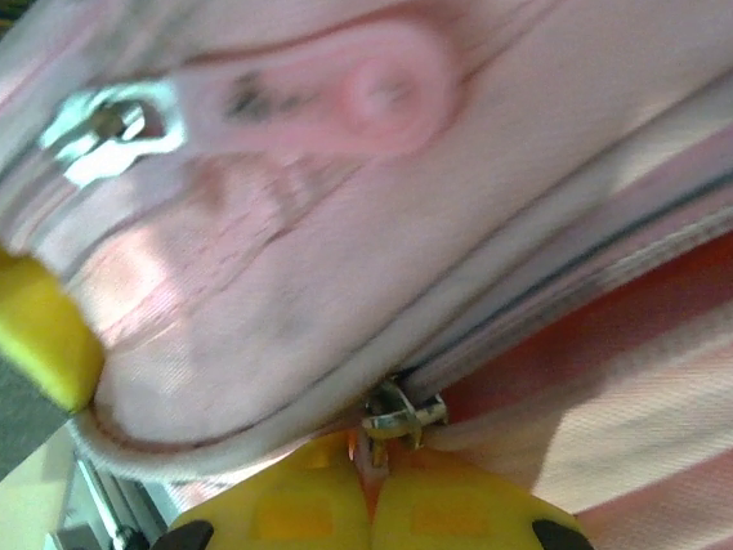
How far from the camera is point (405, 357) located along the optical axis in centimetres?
7.7

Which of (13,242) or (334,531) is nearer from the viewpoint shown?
(334,531)

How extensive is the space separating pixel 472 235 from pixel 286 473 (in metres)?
0.045

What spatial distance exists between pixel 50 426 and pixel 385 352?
0.074 m

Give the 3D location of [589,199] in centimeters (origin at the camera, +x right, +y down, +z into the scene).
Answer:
(3.0, -1.0, 6.9)

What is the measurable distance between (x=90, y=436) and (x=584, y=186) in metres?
0.098

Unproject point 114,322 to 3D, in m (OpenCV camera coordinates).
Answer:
(-0.045, 0.009, 0.089)

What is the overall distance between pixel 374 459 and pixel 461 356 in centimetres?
2.2

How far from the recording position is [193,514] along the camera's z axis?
65 mm

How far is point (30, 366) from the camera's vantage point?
0.300ft

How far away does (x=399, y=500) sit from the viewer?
0.223 feet

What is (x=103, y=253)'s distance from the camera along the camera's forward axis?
0.086 metres

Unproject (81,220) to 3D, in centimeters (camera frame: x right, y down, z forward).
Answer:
(-4.8, -0.9, 8.5)

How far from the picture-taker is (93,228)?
0.085m

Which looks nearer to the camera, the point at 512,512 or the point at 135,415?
the point at 512,512

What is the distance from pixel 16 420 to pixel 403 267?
0.269 ft

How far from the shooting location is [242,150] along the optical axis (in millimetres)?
75

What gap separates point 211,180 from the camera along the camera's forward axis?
7.8cm

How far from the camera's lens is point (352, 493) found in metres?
0.069

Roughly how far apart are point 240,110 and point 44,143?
3.4 cm
